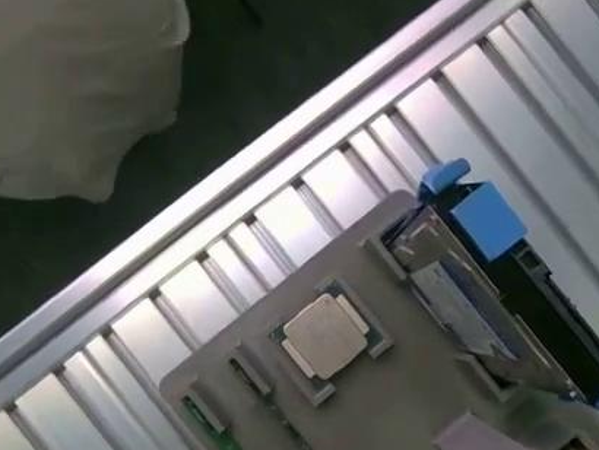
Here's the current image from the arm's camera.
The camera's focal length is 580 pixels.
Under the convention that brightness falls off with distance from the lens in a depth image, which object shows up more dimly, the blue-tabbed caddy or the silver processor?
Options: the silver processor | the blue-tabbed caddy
the silver processor
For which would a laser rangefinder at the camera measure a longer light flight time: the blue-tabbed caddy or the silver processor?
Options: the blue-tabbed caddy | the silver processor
the silver processor
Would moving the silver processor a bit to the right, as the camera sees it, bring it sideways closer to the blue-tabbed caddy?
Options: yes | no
yes
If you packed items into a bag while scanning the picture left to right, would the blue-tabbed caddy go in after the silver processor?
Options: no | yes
yes
